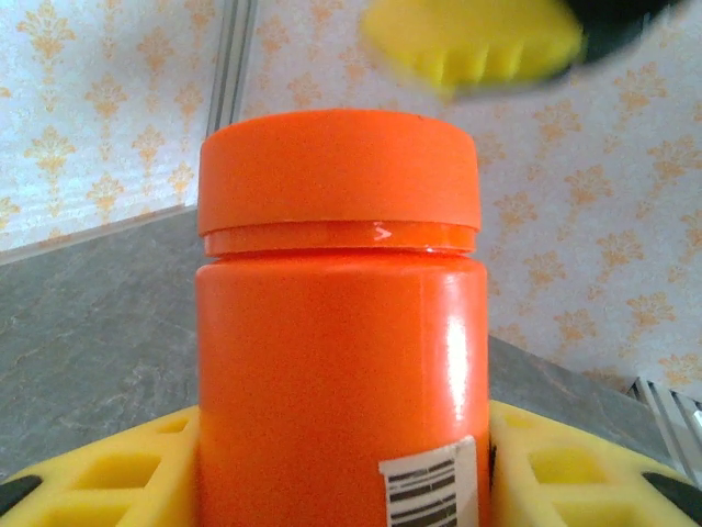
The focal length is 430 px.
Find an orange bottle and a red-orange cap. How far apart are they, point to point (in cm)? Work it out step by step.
Orange bottle: at (342, 299), depth ≈ 5.3 cm
Red-orange cap: at (327, 165), depth ≈ 5.5 cm
Difference in the image plane ≈ 1.7 cm
Depth difference = 5.5 - 5.3 = 0.2 cm
Total distance = sqrt(difference in the image plane^2 + depth difference^2) = sqrt(1.7^2 + 0.2^2) = 1.7 cm
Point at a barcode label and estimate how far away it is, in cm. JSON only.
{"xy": [430, 485], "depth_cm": 5.8}
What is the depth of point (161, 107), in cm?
60.9
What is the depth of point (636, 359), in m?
0.59
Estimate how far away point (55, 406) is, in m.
0.32
